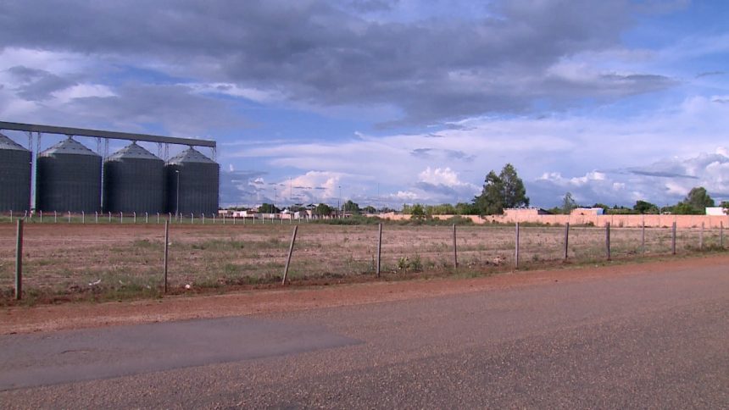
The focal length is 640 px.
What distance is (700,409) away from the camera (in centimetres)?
657

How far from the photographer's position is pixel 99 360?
27.3 feet

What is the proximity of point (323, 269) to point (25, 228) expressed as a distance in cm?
3923

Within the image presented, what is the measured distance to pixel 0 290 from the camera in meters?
15.0

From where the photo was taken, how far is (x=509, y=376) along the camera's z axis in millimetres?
7625

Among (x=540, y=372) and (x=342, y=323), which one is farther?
(x=342, y=323)

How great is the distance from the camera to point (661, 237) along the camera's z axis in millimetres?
52281

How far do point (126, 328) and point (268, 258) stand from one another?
16.4 meters

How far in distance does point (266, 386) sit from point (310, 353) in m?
1.76

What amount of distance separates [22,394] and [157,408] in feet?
5.25

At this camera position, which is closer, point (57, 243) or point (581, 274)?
point (581, 274)

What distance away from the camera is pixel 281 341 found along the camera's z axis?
9641 millimetres

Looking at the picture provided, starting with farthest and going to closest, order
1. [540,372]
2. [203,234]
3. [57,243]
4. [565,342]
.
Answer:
[203,234]
[57,243]
[565,342]
[540,372]

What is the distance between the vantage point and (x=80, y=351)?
885 cm

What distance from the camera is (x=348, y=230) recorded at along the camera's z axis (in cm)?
6212

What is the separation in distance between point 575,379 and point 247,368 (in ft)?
12.9

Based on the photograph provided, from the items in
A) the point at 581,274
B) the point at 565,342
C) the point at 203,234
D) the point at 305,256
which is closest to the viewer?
the point at 565,342

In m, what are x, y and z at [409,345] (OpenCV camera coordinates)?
(0.65, 2.04, 9.39)

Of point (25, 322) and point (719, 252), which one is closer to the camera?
point (25, 322)

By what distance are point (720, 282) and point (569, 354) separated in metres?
13.1

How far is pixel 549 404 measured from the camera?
21.8 ft

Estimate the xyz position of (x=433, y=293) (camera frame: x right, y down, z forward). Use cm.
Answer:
(176, 225, 1639)

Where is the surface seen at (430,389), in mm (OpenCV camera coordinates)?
(721, 2022, 7070)
